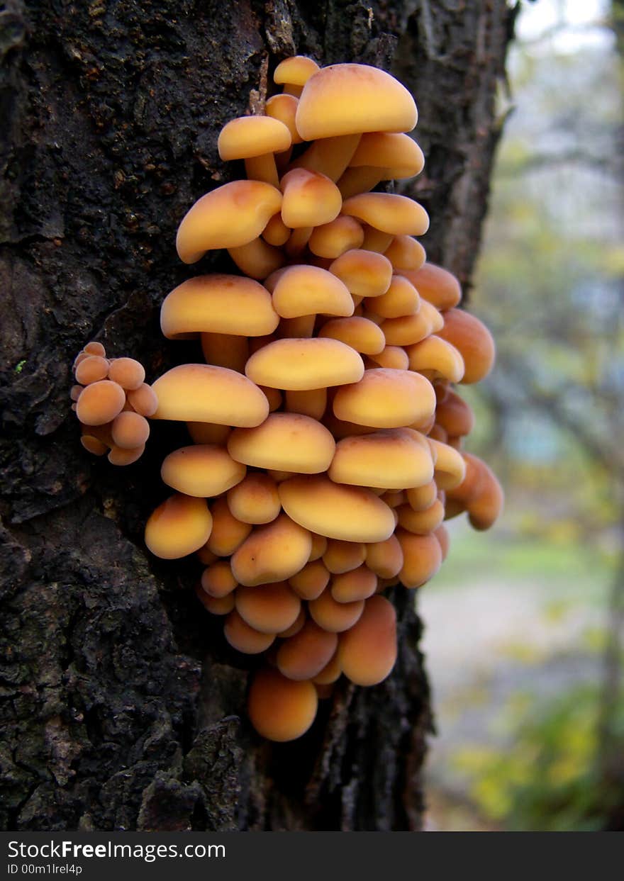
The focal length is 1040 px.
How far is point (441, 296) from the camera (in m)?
0.34
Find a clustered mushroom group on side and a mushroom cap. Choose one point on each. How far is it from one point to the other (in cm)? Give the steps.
Clustered mushroom group on side: at (313, 390), depth ≈ 30.1 cm
Mushroom cap: at (354, 102), depth ≈ 27.6 cm
Gap in the image plane ≈ 7.6 cm
Depth gap = 30.1 − 27.6 = 2.5 cm
Distance = √(gap in the image plane² + depth gap²) = √(7.6² + 2.5²) = 8.0 cm
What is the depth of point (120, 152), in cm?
29.5
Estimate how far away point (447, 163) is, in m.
0.40
